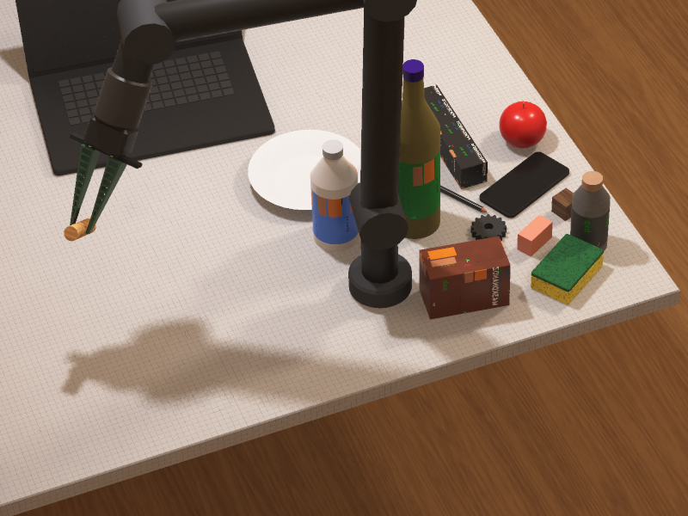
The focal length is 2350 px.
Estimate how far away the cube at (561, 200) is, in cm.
356.9
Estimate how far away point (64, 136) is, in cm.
365.3
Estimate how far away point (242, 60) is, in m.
3.772
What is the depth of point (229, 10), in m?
3.065
